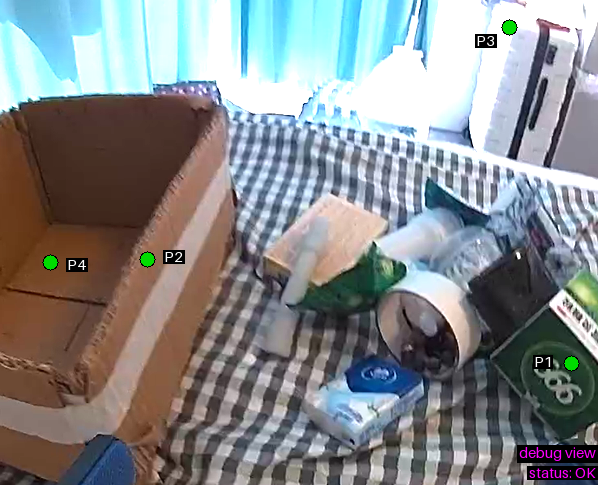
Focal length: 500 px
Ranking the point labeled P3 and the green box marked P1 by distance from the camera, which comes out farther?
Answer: The point labeled P3.
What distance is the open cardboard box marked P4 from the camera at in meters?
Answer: 0.451 meters.
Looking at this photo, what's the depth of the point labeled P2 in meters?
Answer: 0.255 meters.
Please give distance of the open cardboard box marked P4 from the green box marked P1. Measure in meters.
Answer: 0.462 meters.
